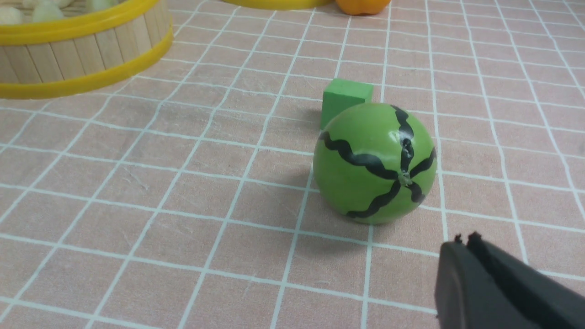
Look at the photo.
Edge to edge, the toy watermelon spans 71 mm.
